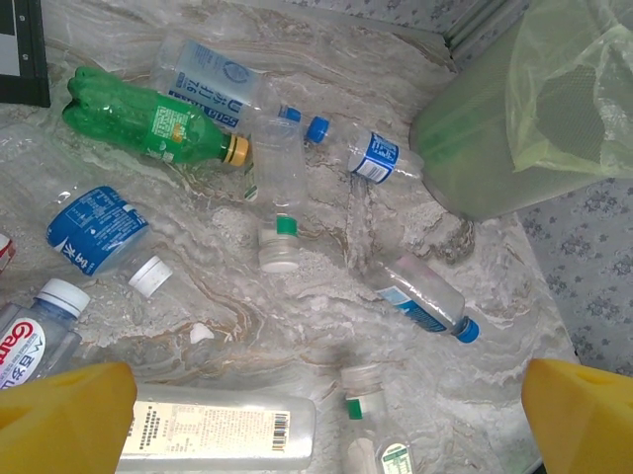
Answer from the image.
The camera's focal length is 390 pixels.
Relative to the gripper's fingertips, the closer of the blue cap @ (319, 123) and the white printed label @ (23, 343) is the white printed label.
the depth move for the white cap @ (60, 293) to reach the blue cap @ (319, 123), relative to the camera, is farther
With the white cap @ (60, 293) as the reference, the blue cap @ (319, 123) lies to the right in the picture.
